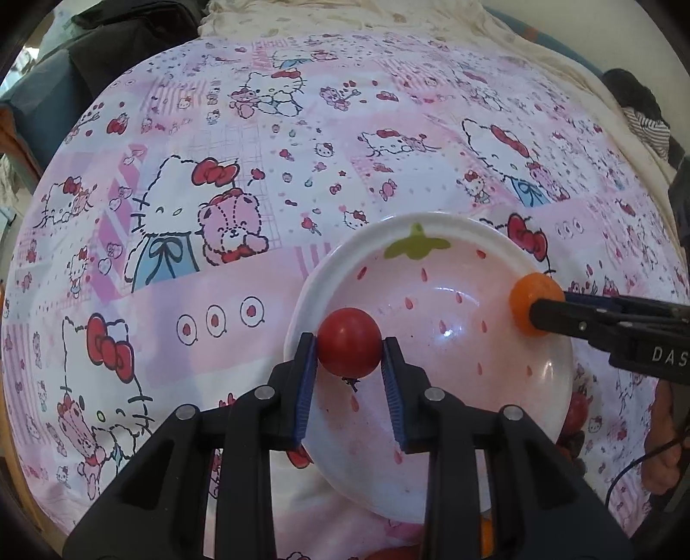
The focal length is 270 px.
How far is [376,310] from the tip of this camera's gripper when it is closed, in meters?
0.041

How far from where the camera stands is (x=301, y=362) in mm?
92

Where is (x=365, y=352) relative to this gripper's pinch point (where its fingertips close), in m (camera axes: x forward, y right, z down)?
(-0.025, 0.008, -0.004)

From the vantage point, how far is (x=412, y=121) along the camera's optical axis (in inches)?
9.85

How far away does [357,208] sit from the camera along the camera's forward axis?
0.182 metres

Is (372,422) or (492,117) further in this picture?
(492,117)

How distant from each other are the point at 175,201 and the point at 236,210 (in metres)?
0.060

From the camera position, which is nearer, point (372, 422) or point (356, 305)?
point (372, 422)

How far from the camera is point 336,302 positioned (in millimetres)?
151

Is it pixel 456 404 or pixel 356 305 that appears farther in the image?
pixel 356 305

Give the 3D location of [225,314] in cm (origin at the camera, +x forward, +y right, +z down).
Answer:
(14.0, -6.9, 2.2)

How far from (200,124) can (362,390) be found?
28.0 centimetres

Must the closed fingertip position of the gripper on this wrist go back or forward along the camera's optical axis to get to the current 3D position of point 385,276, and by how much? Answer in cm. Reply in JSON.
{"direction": "forward", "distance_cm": 3.9}

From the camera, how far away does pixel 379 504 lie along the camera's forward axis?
9.5cm

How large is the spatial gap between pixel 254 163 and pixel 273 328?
0.447 ft

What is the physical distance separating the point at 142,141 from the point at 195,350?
0.717 feet

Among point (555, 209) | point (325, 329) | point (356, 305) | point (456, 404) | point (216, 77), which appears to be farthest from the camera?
point (216, 77)

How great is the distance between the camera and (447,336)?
0.164 m

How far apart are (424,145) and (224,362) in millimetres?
248

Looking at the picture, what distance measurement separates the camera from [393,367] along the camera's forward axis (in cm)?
9.1

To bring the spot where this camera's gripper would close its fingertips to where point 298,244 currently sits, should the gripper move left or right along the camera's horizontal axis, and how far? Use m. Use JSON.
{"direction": "left", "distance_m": 0.029}

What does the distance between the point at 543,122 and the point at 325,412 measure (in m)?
0.517

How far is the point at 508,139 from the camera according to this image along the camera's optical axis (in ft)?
0.826

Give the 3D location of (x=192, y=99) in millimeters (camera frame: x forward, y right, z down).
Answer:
(223, -182, -210)

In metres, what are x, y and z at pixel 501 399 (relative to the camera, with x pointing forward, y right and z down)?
(0.147, 0.108, 0.086)

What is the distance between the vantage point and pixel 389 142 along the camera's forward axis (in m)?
0.228

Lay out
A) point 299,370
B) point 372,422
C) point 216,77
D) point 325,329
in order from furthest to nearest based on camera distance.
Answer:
point 216,77 > point 372,422 > point 325,329 > point 299,370
